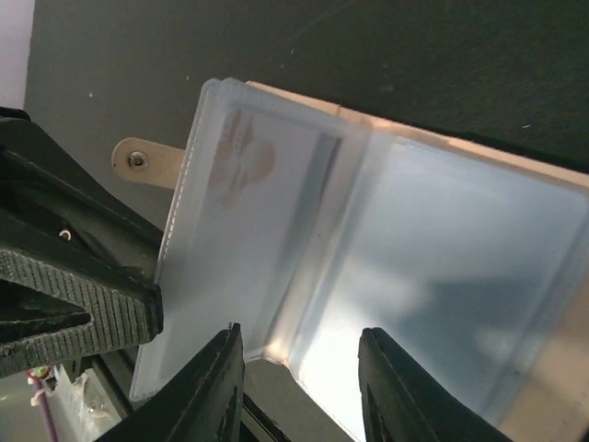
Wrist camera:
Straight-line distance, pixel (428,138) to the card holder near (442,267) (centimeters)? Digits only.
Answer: 4.1
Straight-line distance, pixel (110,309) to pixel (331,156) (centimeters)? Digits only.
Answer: 8.2
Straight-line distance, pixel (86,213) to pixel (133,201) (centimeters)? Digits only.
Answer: 15.8
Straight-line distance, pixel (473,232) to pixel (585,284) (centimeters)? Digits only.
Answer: 2.8
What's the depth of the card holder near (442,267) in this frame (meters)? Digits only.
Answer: 0.110
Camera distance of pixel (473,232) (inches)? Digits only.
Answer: 4.0
